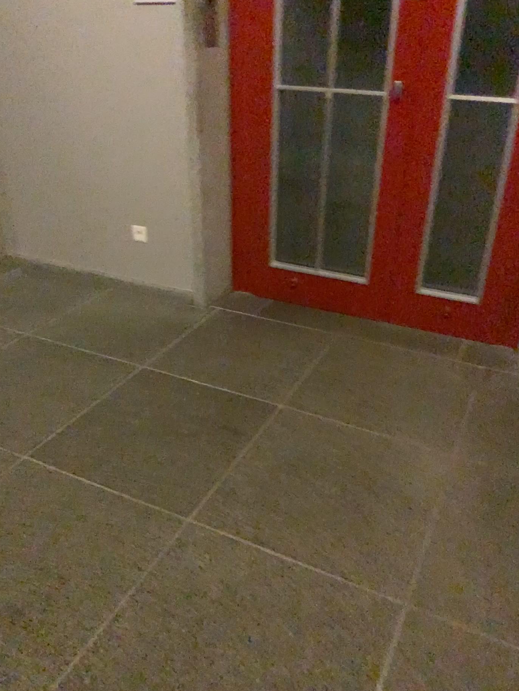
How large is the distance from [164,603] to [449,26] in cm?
233

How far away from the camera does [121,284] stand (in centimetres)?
340

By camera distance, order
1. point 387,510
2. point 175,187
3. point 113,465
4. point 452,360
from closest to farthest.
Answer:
point 387,510
point 113,465
point 452,360
point 175,187

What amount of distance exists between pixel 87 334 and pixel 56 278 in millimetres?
778

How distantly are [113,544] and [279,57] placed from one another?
7.19ft

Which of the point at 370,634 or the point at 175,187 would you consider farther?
the point at 175,187

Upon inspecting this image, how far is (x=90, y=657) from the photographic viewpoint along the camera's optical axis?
146cm

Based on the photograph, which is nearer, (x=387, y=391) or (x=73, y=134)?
(x=387, y=391)

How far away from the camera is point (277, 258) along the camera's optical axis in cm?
321

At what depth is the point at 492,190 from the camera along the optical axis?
2557 millimetres

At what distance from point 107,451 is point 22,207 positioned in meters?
1.99

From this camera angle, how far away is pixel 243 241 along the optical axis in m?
3.22

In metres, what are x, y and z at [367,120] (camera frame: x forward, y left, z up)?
(2.66, -0.48, 1.00)

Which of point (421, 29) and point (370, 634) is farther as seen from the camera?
point (421, 29)

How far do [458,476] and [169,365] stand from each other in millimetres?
1288

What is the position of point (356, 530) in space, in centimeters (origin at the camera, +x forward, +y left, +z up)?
(183, -29, -56)

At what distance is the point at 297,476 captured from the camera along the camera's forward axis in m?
2.04

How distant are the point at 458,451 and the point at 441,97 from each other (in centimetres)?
145

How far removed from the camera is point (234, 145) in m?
2.98

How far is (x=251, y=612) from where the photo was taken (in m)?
1.57

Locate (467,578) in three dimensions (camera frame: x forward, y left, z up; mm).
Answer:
(1670, -575, -645)

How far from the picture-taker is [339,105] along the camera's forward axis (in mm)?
2693

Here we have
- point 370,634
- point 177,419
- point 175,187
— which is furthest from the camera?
point 175,187
